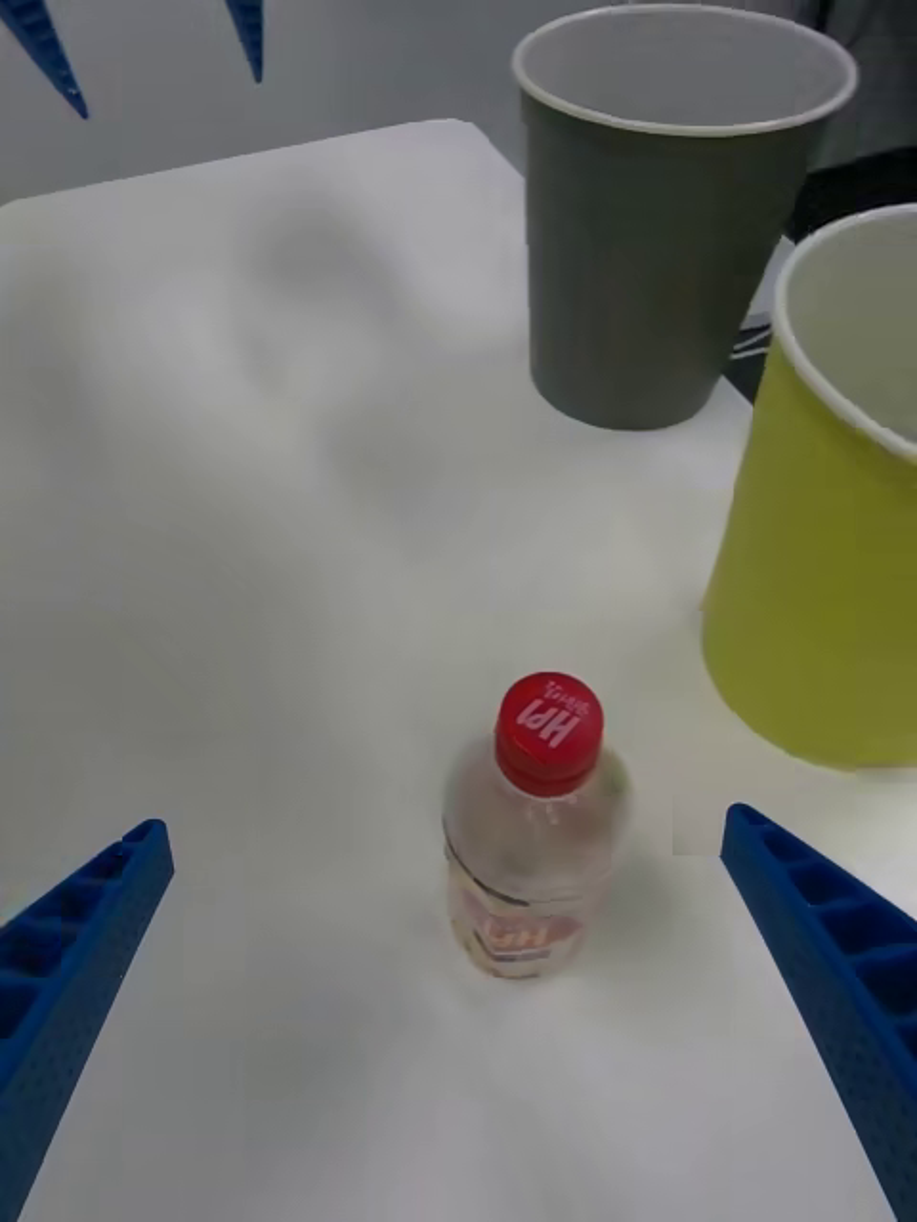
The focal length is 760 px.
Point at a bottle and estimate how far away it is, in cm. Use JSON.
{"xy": [533, 829], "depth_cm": 23.4}
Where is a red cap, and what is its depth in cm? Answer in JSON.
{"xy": [543, 736], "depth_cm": 21.0}
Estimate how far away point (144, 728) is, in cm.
44.9
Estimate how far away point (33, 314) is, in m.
0.72
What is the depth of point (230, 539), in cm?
54.1
